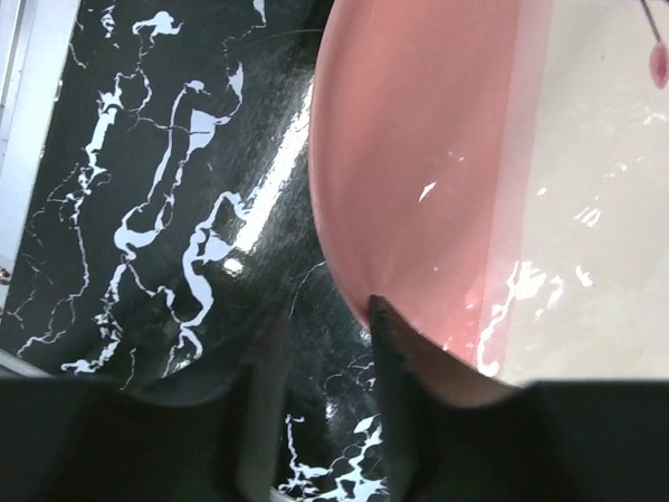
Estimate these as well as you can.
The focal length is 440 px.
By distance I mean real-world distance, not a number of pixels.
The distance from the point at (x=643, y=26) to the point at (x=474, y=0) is 5 centimeters.
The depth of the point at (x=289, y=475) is 29 centimeters.
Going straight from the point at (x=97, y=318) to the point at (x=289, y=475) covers 16 centimeters.
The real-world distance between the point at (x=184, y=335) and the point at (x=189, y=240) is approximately 6 centimeters.
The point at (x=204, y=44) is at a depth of 20 centimeters.
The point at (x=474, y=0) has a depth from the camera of 13 centimeters.
